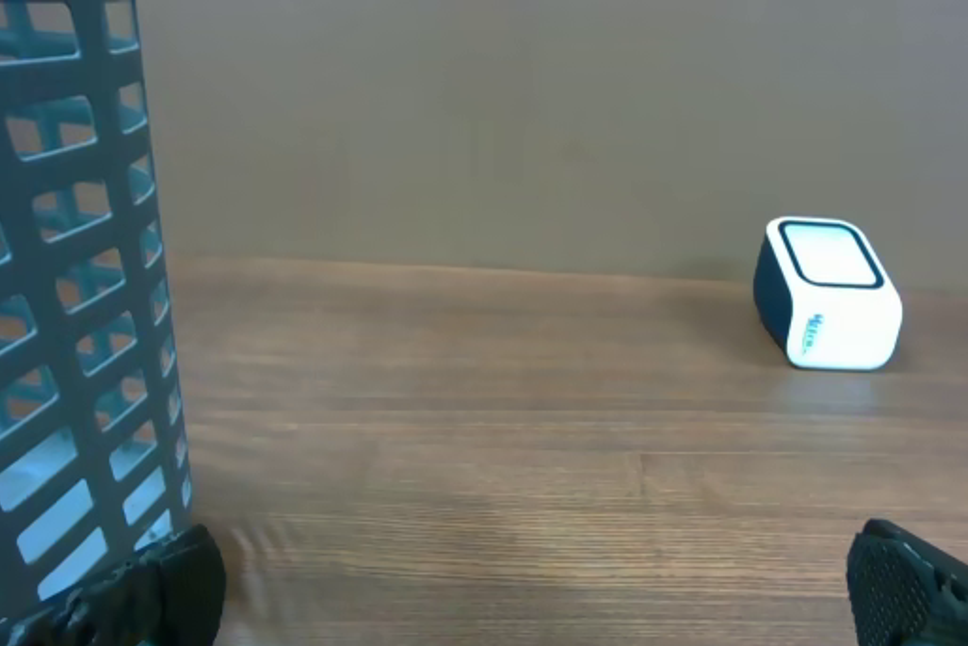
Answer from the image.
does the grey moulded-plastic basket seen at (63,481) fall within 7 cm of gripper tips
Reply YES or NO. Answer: NO
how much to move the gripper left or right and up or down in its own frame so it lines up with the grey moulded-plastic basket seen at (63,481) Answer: left: 15.0 cm, down: 5.2 cm
